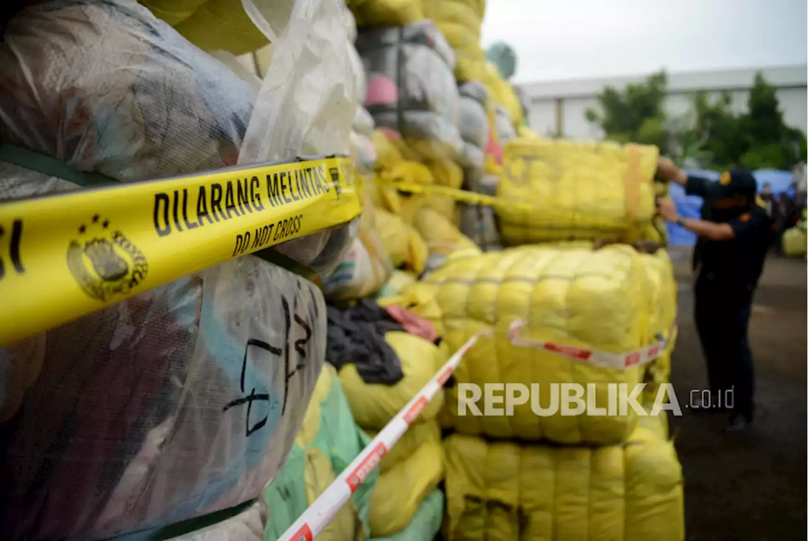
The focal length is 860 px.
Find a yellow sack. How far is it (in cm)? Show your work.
Position in the image: (547, 315)
Edge pixels: (443, 334), (671, 324)
Span in the image = √((671 - 443)² + (334 - 324)²) = 228 px
True span ≈ 108.5 cm
Depth = focal length × true span / span in the image = 860 × 108.5 / 228 = 409.3 cm
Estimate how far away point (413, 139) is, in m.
4.964
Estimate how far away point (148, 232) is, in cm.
218.4
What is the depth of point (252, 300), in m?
2.466
